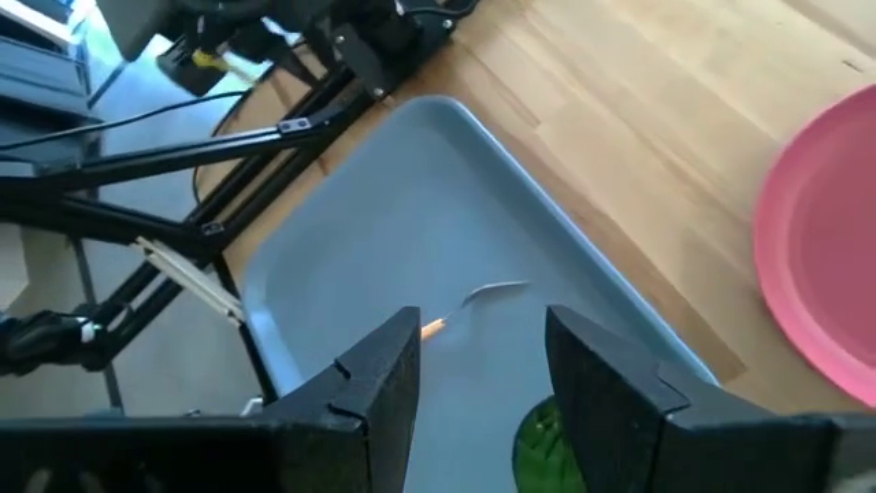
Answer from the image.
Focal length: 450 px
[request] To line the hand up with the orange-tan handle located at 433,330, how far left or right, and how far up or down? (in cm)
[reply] left 2.4 / down 17.9
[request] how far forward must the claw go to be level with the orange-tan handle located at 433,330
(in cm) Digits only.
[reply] 29.2
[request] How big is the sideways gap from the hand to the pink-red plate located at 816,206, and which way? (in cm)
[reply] right 26.7
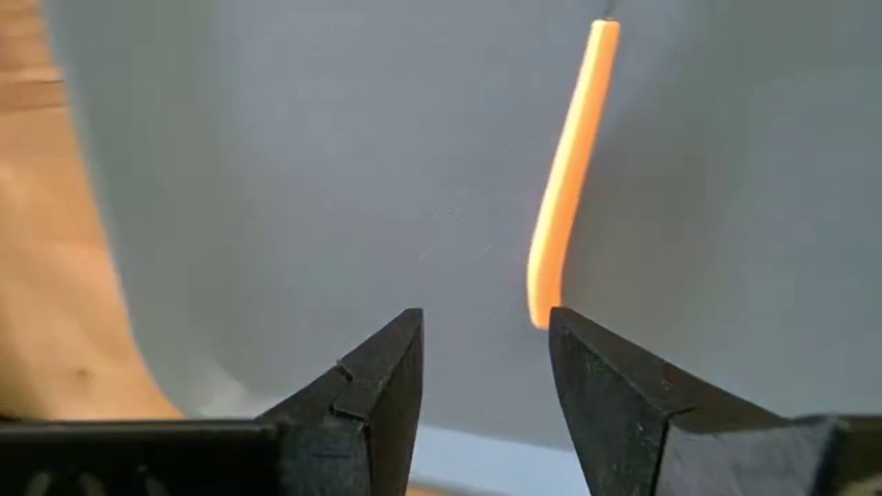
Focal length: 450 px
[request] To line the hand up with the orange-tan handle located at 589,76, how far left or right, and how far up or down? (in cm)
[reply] right 3.7 / up 5.7
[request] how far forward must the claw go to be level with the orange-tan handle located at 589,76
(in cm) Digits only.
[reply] 6.6
